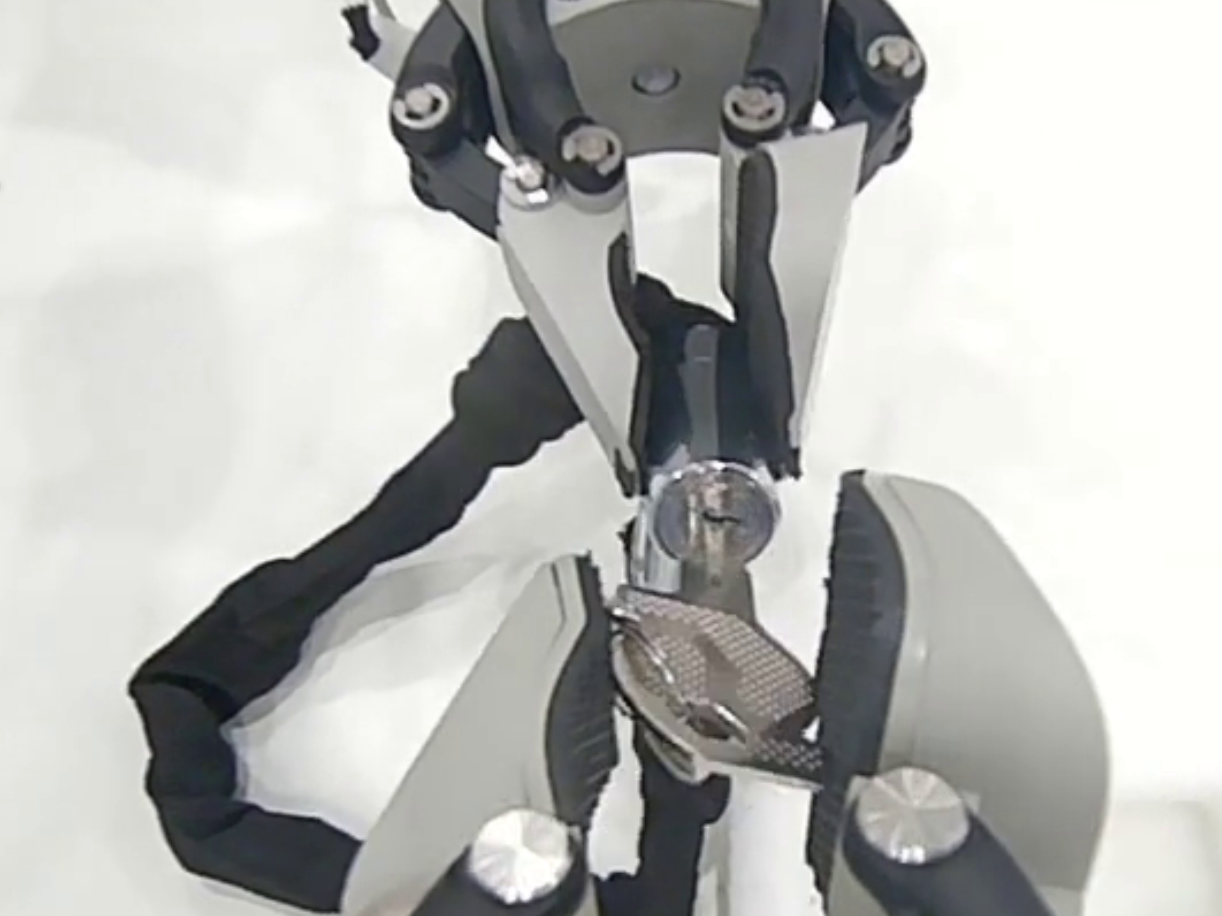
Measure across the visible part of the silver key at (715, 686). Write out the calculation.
True span ≈ 2.0 cm
Endpoints: (694, 767), (735, 616)
Span in the image = √((735 − 694)² + (767 − 616)²) = 156 px
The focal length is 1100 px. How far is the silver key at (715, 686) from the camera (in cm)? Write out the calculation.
Distance = focal length × true span / span in the image = 1100 × 2.0 / 156 = 14.1 cm
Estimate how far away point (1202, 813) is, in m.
0.28
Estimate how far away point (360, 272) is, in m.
0.37
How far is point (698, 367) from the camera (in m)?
0.17
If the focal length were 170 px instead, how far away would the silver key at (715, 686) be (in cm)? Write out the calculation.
Distance = focal length × true span / span in the image = 170 × 2.0 / 156 = 2.2 cm
